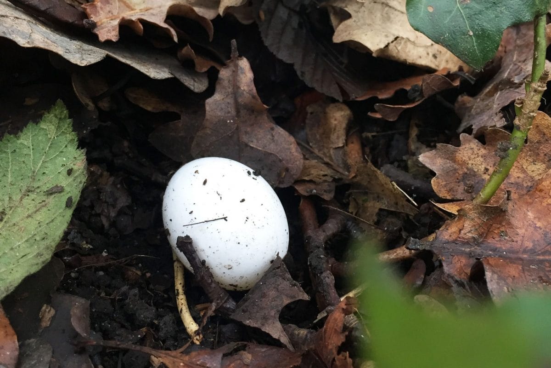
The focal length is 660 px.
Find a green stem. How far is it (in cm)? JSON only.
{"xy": [522, 115], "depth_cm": 17.6}
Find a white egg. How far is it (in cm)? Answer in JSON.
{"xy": [226, 219], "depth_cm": 19.4}
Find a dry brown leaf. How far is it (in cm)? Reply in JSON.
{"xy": [246, 129], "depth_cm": 22.9}
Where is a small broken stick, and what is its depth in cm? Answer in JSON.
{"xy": [183, 303], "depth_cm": 19.9}
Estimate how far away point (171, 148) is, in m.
0.230
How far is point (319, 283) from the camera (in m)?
0.198
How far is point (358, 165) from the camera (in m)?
0.230
